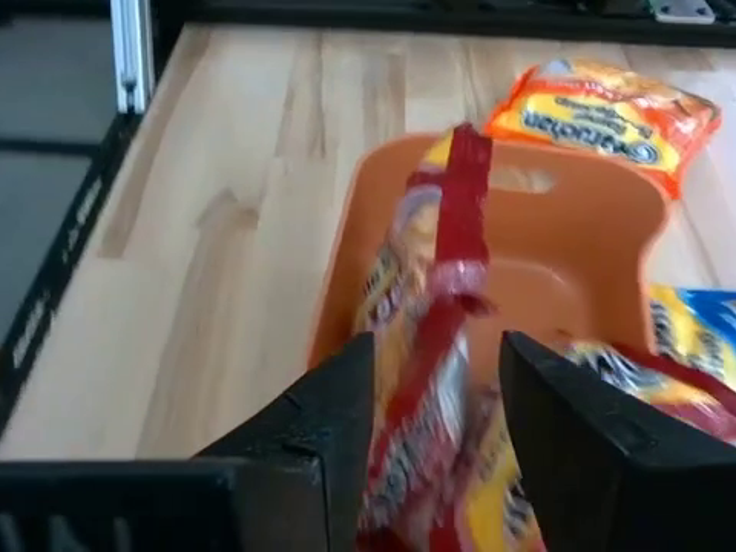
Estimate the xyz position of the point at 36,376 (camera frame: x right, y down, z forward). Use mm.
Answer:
(-165, 50, 258)

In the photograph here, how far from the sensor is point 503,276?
27.9 centimetres

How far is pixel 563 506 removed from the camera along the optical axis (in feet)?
0.243

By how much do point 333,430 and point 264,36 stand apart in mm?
417

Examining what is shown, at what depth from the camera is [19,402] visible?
25.1 cm

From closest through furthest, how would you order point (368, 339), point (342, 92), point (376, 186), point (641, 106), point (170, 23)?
point (368, 339), point (376, 186), point (641, 106), point (342, 92), point (170, 23)

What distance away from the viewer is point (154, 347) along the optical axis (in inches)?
10.45

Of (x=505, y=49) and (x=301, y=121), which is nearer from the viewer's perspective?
(x=301, y=121)

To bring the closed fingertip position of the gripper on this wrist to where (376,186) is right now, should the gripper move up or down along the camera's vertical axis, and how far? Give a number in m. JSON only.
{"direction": "up", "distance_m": 0.060}

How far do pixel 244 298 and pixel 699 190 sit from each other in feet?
0.993

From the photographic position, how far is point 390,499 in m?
0.168

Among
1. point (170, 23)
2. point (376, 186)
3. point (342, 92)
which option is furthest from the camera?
point (170, 23)

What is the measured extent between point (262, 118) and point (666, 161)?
270mm

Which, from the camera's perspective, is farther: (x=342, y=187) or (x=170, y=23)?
(x=170, y=23)

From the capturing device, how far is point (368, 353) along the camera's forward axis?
9.3cm

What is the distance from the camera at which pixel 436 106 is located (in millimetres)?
366

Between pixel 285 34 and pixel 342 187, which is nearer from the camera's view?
pixel 342 187

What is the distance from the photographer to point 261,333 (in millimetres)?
268

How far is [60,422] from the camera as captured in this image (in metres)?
0.245

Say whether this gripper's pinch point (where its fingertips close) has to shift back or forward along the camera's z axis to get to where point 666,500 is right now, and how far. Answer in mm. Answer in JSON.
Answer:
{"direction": "back", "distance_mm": 59}

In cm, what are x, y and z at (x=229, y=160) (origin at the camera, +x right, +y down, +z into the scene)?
(-9.2, -7.7, 33.7)

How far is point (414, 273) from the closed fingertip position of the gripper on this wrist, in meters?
0.058

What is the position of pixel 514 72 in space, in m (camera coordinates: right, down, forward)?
(0.117, -0.162, 0.388)

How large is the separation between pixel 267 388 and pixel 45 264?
0.505 ft

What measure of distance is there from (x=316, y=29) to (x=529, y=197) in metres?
0.264

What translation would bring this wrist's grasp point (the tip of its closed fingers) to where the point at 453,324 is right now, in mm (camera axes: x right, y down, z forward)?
(9, -2, 48)

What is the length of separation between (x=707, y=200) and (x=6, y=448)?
0.420 metres
